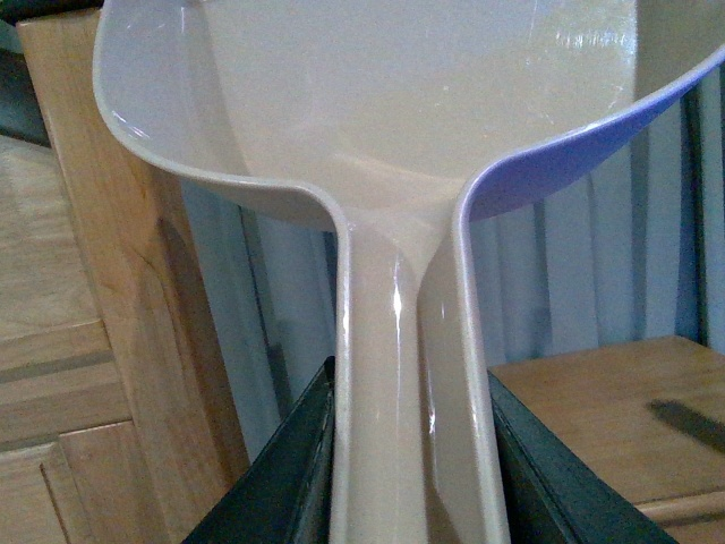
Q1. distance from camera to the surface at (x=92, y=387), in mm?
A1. approximately 334 mm

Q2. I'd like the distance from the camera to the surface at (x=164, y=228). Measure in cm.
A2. approximately 31.0 cm

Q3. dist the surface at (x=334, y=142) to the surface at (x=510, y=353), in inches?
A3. approximately 30.2 in

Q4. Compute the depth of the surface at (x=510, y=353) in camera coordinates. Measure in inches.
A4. approximately 34.2 in

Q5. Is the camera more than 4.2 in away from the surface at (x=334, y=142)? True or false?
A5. true

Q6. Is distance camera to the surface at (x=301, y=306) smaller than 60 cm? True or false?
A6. false

